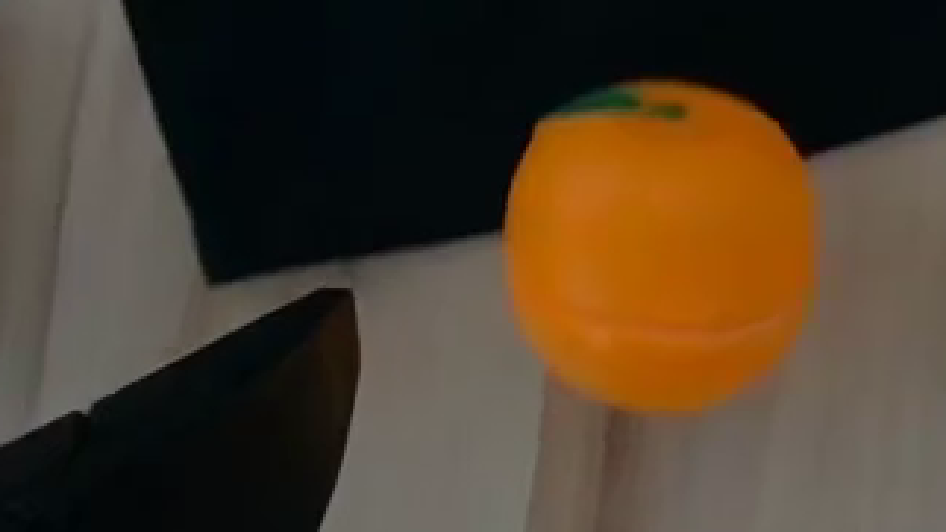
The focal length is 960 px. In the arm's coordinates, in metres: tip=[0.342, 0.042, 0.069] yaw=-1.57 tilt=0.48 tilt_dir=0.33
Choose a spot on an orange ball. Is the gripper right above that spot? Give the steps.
Orange ball: at (662, 201)
Spot straight below the gripper: (719, 329)
Gap right in the image ≈ -0.008 m
Gap up in the image ≈ 0.019 m
Image right, in the arm's axes = (cos(yaw), sin(yaw)) = (cos(-1.57), sin(-1.57)) = (0.001, -1.000)
Image up, in the arm's axes = (-sin(yaw), cos(yaw)) = (1.000, 0.001)
Move = gap right × image right + gap up × image up = -0.008 × (0.001, -1.000) + 0.019 × (1.000, 0.001) = (0.019, 0.008) m
New position = tip + move = (0.342, 0.042) + (0.019, 0.008) = (0.361, 0.050) m
Distance to move = √(0.019² + 0.008²) = 0.021 m
Lined up (within 0.02 m)? 0.021 ≥ 0.02, so no
